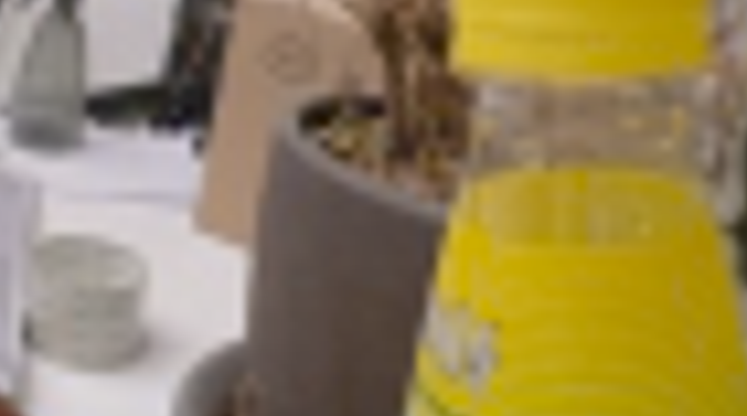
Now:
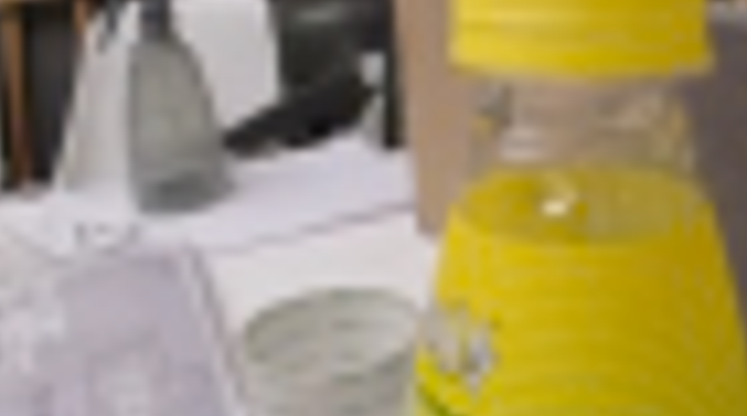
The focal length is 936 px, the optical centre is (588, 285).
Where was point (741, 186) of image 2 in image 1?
[290, 240]
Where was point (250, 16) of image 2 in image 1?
out of view
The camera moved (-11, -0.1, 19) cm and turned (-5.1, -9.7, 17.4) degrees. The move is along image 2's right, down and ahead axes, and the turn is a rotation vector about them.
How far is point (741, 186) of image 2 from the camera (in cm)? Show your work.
Match in image 1: (290, 240)
Lens distortion: too large to triangulate
Depth by eye ≈ 23.5 cm
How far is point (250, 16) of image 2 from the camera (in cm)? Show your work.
Match in image 1: out of view, so can't triangulate
Depth by eye ≈ 146.5 cm
